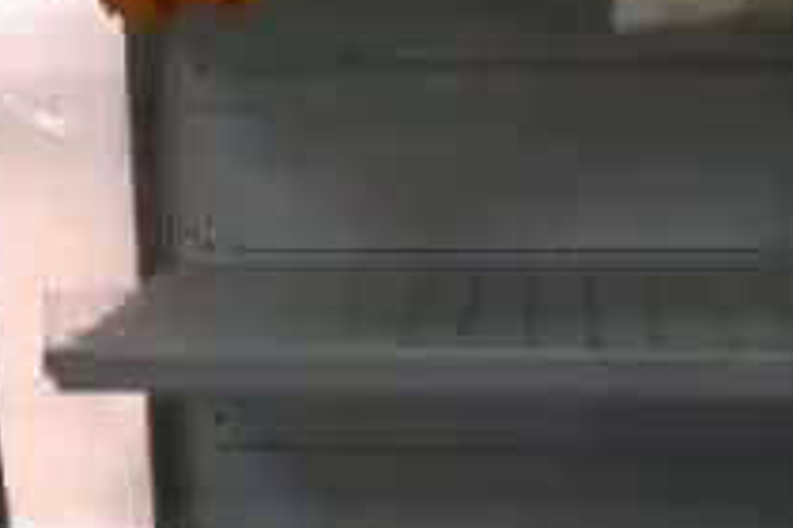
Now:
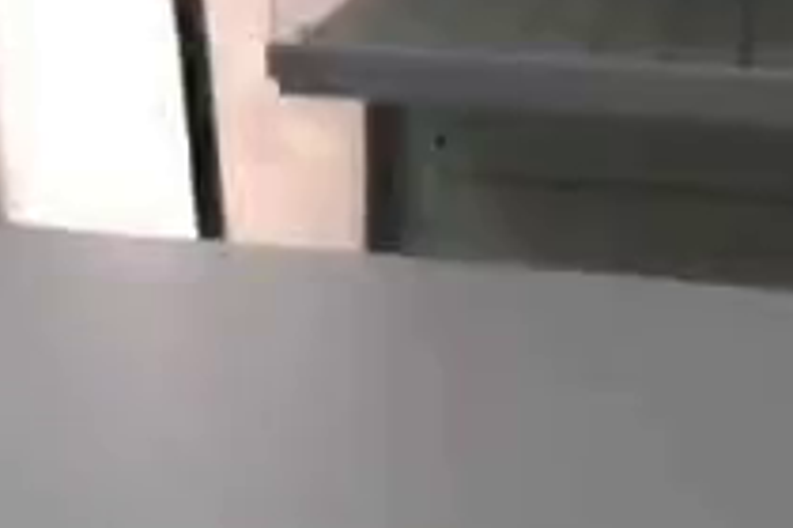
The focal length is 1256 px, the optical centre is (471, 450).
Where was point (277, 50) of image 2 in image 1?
[56, 353]
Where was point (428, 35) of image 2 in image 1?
[197, 331]
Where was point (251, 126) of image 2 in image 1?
[32, 419]
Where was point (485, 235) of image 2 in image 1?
[266, 500]
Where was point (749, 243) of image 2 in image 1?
[504, 491]
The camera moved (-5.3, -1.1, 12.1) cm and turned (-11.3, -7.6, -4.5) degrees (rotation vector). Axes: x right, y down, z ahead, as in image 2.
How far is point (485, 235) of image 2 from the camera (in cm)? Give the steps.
Match in image 1: (266, 500)
Lens distortion: small
Without the rotation = (266, 500) rotated by (11.3, 7.6, 4.5) degrees = (440, 242)
Parallax in x = 440 - 485 = -45 px
Pixels from centre = 440 - 471 = -31 px
Depth = (focal length * move right - pixels from centre * move ahead) / parallax = (1256 * (-5.3) - (-31) * 12.1) / (-45) = (-6656.8 - (-375.1)) / (-45) = -6281.7 / (-45) = 139.6 cm
